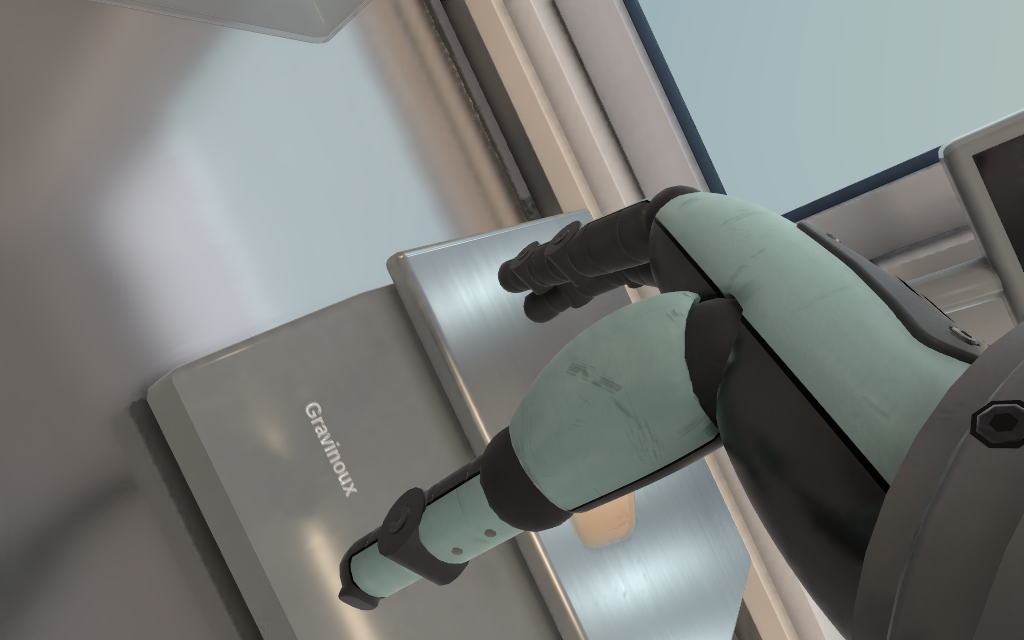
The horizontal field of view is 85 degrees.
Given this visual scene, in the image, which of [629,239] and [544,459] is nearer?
[544,459]

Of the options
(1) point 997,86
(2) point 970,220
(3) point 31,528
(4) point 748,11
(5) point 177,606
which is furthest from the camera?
(4) point 748,11

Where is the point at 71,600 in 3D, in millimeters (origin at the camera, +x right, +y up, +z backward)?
(-167, -107, -212)

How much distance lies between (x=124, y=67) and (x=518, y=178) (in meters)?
0.367

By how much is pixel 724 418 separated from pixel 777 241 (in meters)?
0.029

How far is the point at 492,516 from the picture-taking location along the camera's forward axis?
9.6 centimetres

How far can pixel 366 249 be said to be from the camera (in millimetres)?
392

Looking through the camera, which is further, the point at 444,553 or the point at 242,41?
the point at 242,41

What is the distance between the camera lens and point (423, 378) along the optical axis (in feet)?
0.896

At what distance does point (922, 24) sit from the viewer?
0.469 meters

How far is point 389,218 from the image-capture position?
42.1cm

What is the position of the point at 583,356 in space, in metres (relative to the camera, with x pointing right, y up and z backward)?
(0.011, -0.005, -0.083)

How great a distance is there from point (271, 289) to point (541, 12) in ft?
1.335

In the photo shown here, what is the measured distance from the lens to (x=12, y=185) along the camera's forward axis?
24.4 cm

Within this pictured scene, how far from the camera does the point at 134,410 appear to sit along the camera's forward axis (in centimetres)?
25.0

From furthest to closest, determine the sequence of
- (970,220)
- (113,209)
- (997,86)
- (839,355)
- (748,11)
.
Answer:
(748,11) → (997,86) → (970,220) → (113,209) → (839,355)

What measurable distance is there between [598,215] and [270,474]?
410mm

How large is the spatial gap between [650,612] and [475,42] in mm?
557

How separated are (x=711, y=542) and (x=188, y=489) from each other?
0.342 metres

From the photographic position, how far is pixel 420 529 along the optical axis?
0.340ft

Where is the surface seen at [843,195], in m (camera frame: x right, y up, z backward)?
(0.309, 0.116, -0.521)

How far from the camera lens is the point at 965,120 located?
1.546 ft

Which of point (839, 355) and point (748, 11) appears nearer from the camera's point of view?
point (839, 355)
